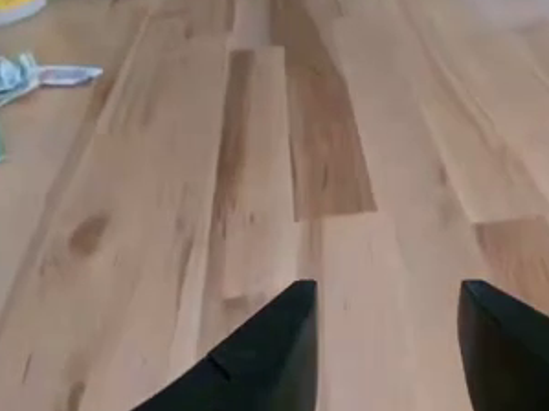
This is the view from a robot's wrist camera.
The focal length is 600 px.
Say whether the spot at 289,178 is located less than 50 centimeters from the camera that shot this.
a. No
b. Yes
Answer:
b
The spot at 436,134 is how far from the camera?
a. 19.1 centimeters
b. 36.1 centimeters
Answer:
b
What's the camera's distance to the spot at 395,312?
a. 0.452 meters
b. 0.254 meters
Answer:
b
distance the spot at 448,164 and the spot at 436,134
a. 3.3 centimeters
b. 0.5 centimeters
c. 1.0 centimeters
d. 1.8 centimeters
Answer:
a
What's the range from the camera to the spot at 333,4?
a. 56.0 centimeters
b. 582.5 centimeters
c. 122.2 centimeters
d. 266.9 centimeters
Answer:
a
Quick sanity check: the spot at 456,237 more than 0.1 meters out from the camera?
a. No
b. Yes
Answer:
b
